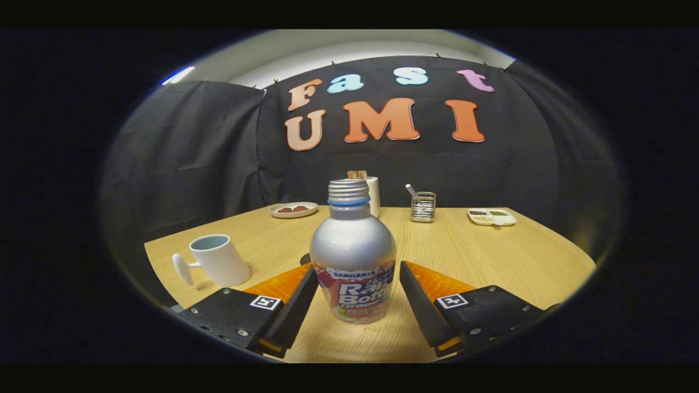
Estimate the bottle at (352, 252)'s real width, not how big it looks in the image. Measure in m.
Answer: roughly 0.07 m
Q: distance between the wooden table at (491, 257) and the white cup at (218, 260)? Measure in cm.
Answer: roughly 51 cm
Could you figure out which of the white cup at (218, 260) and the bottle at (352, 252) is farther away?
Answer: the white cup
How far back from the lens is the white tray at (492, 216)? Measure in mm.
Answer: roughly 496 mm
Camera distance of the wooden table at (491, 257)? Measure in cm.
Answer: roughly 27 cm
